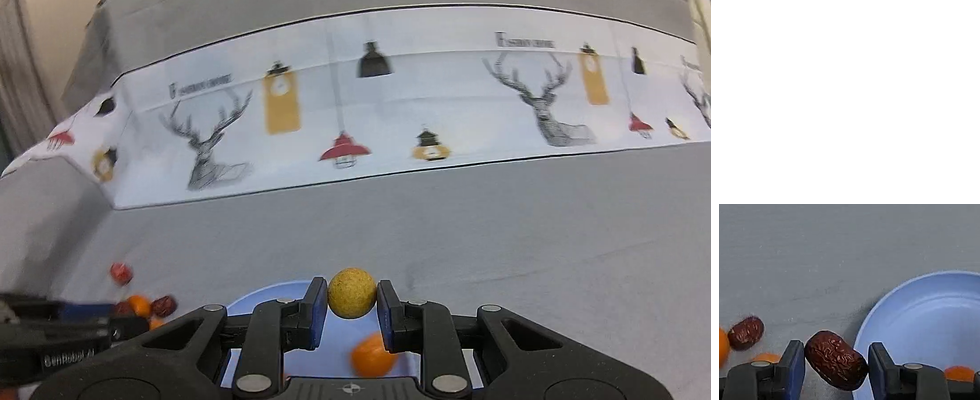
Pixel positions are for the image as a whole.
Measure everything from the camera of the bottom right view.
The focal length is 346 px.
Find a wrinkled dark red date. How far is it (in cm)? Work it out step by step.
Location: (836, 365)
Edge pixels: (821, 378), (850, 345)
Span in the image = √((850 - 821)² + (378 - 345)²) = 44 px
Real span ≈ 2.0 cm
Depth = focal length · real span / span in the image = 346 · 2.0 / 44 = 15.7 cm
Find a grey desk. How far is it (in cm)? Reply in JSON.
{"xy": [802, 253], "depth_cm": 34.7}
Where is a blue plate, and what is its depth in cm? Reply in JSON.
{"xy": [946, 290], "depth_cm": 30.3}
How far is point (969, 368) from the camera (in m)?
0.240
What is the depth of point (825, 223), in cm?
37.9
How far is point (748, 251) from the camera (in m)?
0.346
